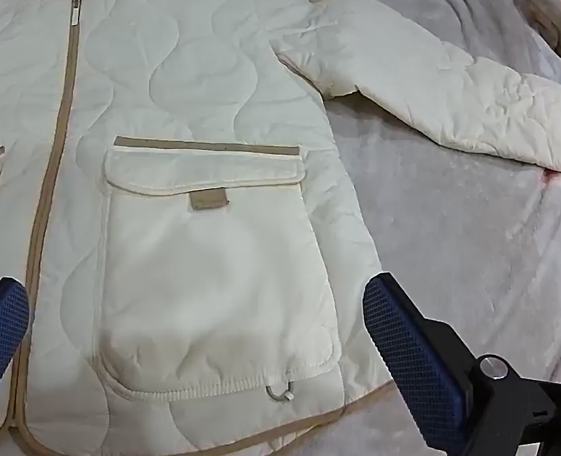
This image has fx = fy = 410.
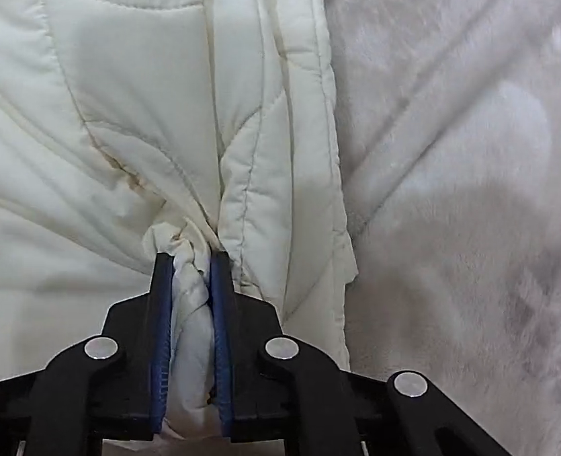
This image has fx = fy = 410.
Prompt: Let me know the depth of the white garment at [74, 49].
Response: roughly 103 mm

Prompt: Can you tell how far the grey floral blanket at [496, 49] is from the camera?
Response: roughly 150 mm

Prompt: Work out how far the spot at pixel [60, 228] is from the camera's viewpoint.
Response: roughly 116 mm

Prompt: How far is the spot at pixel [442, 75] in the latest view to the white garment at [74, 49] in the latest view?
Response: roughly 139 mm

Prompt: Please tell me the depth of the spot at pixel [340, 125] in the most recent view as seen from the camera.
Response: roughly 165 mm

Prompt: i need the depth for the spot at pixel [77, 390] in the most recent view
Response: roughly 64 mm

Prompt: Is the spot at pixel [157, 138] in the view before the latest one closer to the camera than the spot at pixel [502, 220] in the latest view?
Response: no

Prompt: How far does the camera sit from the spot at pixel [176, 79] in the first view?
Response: roughly 267 mm

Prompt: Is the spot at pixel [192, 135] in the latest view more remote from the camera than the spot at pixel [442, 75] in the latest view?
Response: no

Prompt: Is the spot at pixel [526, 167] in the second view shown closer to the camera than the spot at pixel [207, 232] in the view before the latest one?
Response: yes

